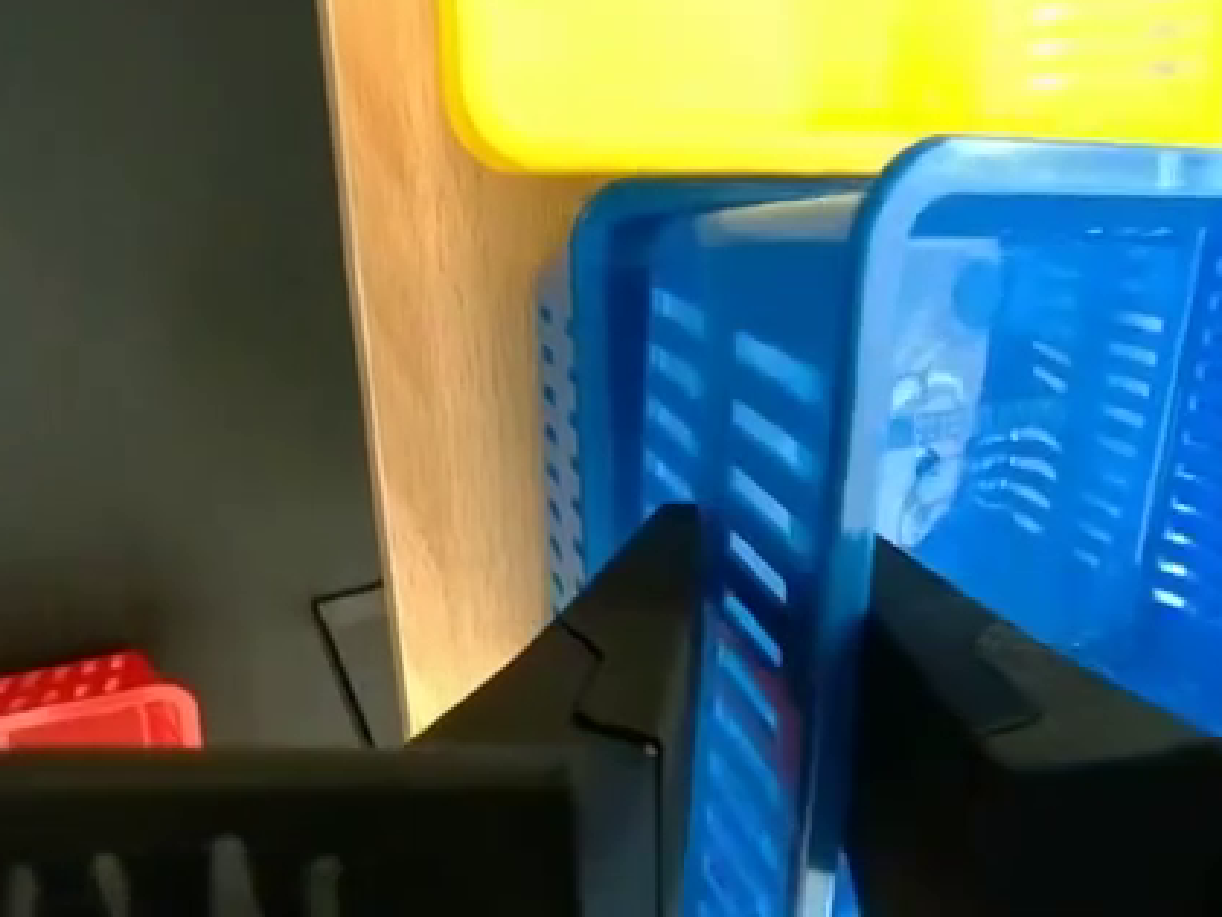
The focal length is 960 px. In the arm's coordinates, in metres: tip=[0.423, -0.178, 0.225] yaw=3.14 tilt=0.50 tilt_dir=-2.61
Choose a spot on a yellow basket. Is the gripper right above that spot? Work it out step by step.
Yellow basket: pixel (705, 21)
Spot straight below the gripper: (555, 450)
Offset right in the picture ≈ 0.029 m
Offset up in the picture ≈ 0.080 m
Picture right, in the arm's axes = (cos(yaw), sin(yaw)) = (cos(3.14), sin(3.14)) = (-1.000, 0.002)
Picture up, in the arm's axes = (-sin(yaw), cos(yaw)) = (-0.002, -1.000)
Move = offset right · picture right + offset up · picture up = 0.029 · (-1.000, 0.002) + 0.080 · (-0.002, -1.000) = (-0.029, -0.080) m
Goal = tip + move = (0.423, -0.178) + (-0.029, -0.080) = (0.394, -0.258) m
Length of the move = √((-0.029)² + (-0.080)²) = 0.085 m
Lined up (within 0.02 m)? 0.085 ≥ 0.02, so no
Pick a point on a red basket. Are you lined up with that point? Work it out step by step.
Red basket: pixel (97, 703)
Spot straight below the gripper: (555, 450)
Offset right in the picture ≈ -0.090 m
Offset up in the picture ≈ -0.073 m
Picture right, in the arm's axes = (cos(yaw), sin(yaw)) = (cos(3.14), sin(3.14)) = (-1.000, 0.002)
Picture up, in the arm's axes = (-sin(yaw), cos(yaw)) = (-0.002, -1.000)
Move = offset right · picture right + offset up · picture up = -0.090 · (-1.000, 0.002) + (-0.073) · (-0.002, -1.000) = (0.090, 0.073) m
Goal = tip + move = (0.423, -0.178) + (0.090, 0.073) = (0.513, -0.105) m
Length of the move = √(0.090² + 0.073²) = 0.116 m
Lined up (within 0.02 m)? 0.116 ≥ 0.02, so no
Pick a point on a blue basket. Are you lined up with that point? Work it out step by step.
Blue basket: pixel (1153, 374)
Spot straight below the gripper: (555, 450)
Offset right in the picture ≈ 0.107 m
Offset up in the picture ≈ 0.014 m
Picture right, in the arm's axes = (cos(yaw), sin(yaw)) = (cos(3.14), sin(3.14)) = (-1.000, 0.002)
Picture up, in the arm's axes = (-sin(yaw), cos(yaw)) = (-0.002, -1.000)
Move = offset right · picture right + offset up · picture up = 0.107 · (-1.000, 0.002) + 0.014 · (-0.002, -1.000) = (-0.107, -0.014) m
Goal = tip + move = (0.423, -0.178) + (-0.107, -0.014) = (0.316, -0.192) m
Length of the move = √((-0.107)² + (-0.014)²) = 0.108 m
Lined up (within 0.02 m)? 0.108 ≥ 0.02, so no
